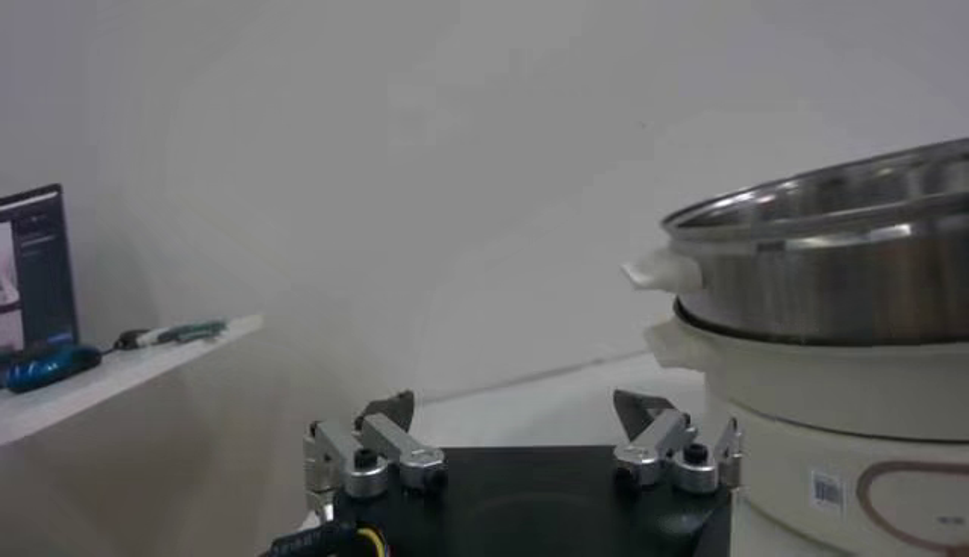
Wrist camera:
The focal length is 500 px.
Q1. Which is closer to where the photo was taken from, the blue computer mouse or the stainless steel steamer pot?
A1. the stainless steel steamer pot

